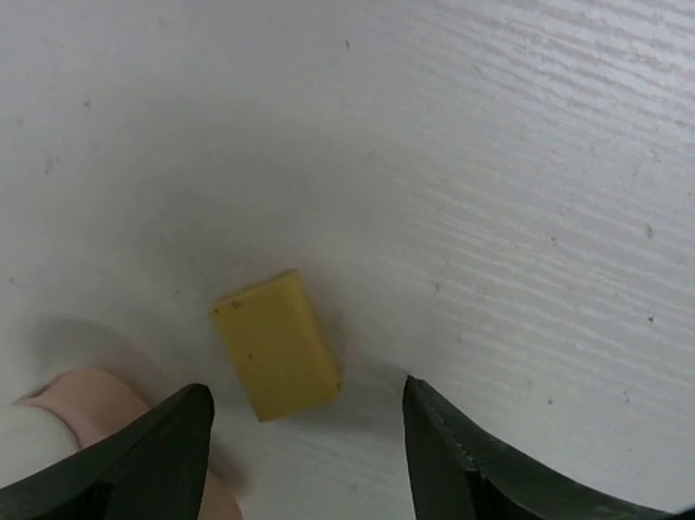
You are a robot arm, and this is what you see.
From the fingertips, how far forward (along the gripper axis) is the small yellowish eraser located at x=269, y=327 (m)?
0.008 meters
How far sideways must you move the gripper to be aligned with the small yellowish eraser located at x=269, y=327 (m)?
Left by 0.008 meters
